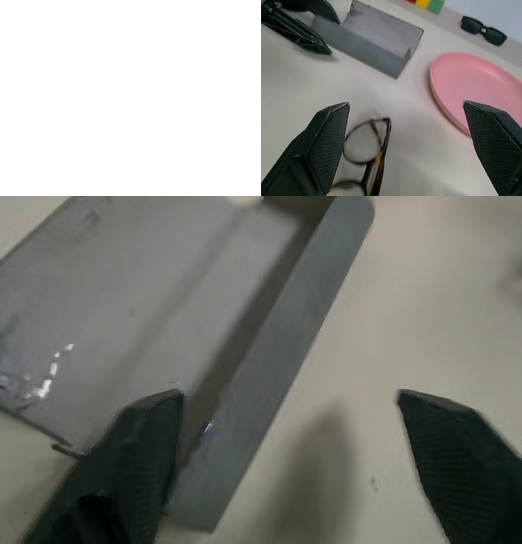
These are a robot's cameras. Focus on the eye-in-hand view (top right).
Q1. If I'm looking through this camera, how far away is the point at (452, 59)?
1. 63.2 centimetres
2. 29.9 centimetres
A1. 2

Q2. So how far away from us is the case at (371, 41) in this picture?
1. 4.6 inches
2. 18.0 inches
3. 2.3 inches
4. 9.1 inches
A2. 4

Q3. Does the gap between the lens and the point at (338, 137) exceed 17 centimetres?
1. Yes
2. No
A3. 2

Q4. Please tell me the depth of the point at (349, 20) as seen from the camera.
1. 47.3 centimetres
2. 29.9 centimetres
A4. 2

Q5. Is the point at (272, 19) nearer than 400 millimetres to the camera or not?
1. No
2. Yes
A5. 2

